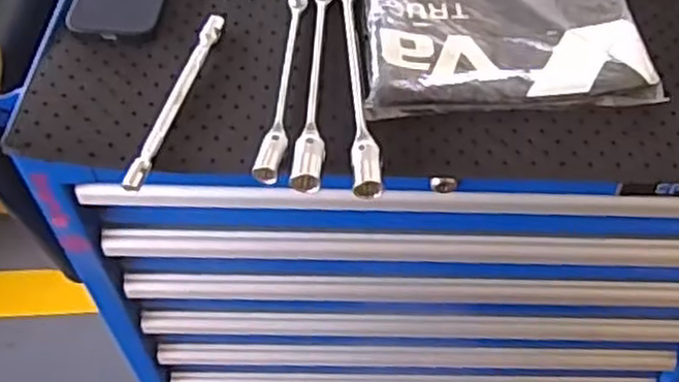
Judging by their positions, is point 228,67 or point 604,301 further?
point 604,301

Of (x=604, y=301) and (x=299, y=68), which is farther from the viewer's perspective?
(x=604, y=301)

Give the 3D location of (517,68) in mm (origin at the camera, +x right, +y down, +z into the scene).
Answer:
(151, -103, 638)

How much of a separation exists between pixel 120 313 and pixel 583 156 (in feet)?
1.596

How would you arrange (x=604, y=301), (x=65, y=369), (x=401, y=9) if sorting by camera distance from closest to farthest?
(x=401, y=9) < (x=604, y=301) < (x=65, y=369)

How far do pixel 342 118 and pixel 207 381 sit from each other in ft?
1.636

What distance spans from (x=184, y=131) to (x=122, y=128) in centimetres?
4.7

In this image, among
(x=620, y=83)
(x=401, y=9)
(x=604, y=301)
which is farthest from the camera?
(x=604, y=301)

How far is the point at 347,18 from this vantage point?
673mm

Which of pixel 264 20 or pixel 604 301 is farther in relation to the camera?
pixel 604 301

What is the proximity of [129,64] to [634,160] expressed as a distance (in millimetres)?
419

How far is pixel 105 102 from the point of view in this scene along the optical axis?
0.632 metres

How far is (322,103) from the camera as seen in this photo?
0.631 metres

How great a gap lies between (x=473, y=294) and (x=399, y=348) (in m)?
0.141

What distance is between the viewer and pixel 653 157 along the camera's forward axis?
588mm

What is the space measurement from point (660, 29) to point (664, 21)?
0.041 ft

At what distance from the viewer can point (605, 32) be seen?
64.8 cm

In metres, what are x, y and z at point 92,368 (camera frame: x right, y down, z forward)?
(-0.472, 0.341, 1.546)

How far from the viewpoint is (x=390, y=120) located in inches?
23.98

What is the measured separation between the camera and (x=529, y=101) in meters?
0.618

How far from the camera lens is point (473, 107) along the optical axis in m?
0.616

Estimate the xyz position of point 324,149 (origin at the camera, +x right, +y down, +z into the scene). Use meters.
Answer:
(-0.010, -0.032, 0.583)

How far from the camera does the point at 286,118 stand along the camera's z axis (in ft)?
2.021
